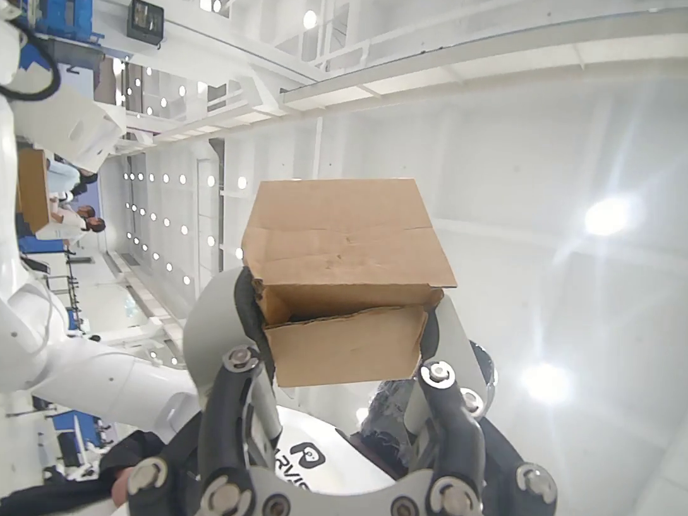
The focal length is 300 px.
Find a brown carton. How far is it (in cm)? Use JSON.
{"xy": [348, 264], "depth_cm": 11.4}
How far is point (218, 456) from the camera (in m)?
0.068
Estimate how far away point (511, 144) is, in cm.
504.7
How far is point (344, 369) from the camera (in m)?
0.137
